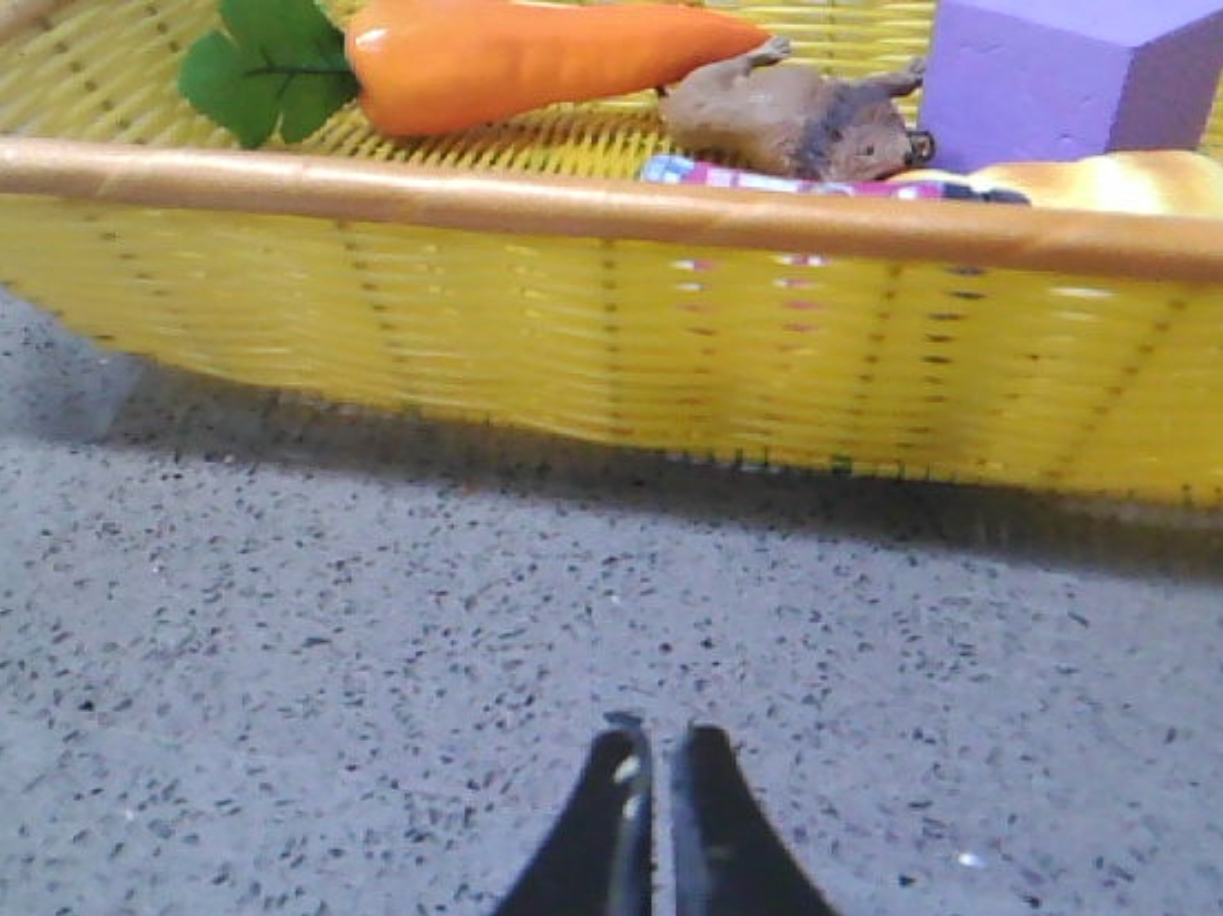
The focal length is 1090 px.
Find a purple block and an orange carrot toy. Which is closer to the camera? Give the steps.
Purple block: pixel (1032, 78), depth ~ 30.6 cm
Orange carrot toy: pixel (430, 65), depth ~ 33.8 cm
Depths: 30.6 < 33.8
Closer: purple block
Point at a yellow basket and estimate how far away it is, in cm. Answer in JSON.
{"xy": [494, 276], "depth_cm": 18.1}
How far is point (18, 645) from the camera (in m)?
0.187
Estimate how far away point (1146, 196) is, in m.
0.248
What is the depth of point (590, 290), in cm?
18.1
